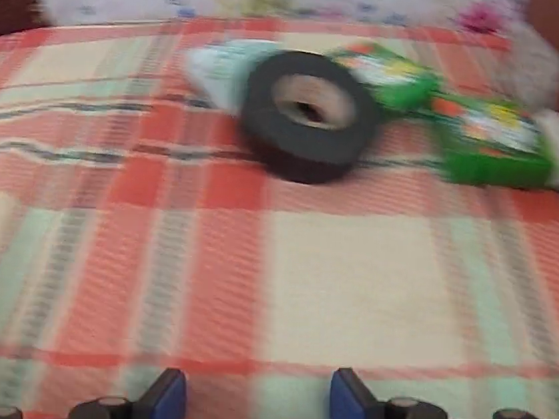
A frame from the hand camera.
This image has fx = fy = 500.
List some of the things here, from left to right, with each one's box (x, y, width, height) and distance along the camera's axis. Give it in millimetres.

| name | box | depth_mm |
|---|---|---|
| black tape roll | [239, 51, 145, 133] | 234 |
| green box | [327, 41, 114, 72] | 261 |
| green box | [428, 95, 126, 94] | 220 |

